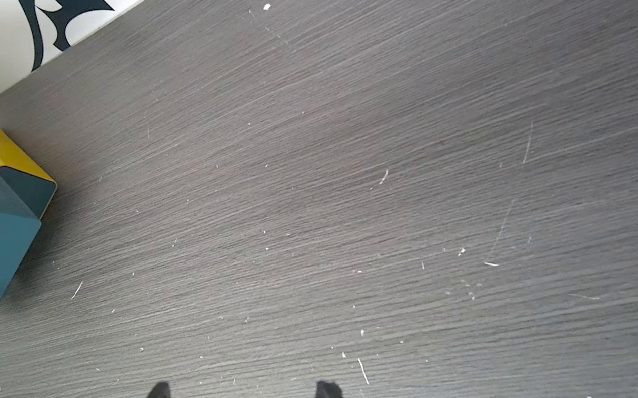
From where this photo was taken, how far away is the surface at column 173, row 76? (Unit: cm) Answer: 37.3 cm.
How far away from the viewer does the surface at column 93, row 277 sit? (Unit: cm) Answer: 34.1 cm.
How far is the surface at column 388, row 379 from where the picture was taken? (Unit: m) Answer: 0.250 m.
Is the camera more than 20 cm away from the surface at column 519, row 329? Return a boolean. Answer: True
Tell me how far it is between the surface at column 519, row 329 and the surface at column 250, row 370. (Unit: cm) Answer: 19.2 cm.
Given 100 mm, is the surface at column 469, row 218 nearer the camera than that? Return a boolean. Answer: False
